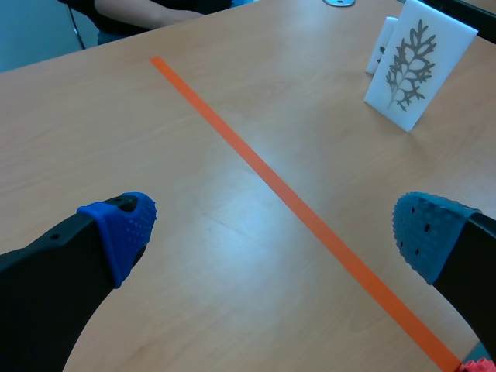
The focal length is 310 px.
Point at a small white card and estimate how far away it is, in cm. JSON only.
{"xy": [429, 42], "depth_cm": 36.7}
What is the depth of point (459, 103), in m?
0.494
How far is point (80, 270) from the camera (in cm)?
7.9
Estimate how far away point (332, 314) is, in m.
0.289
